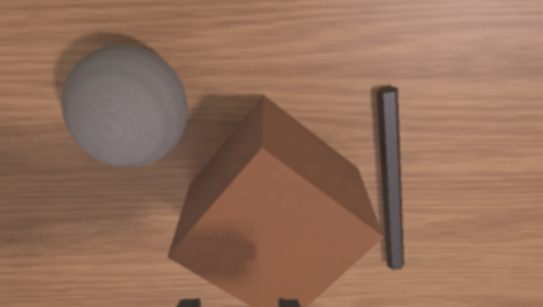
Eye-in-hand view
- more remote of the ball at <124, 105> and the spot at pixel <37, 108>: the spot at pixel <37, 108>
- camera proximity the spot at pixel <497, 193> vs the cube at <274, 214>: the cube at <274, 214>
- distance from camera to the spot at pixel <518, 222>: 20.4 cm
- spatial distance the ball at <124, 105> to the spot at pixel <518, 222>: 16.9 cm
- the spot at pixel <259, 77> camera depth: 17.7 cm
- camera depth of the spot at pixel <100, 110>: 14.1 cm
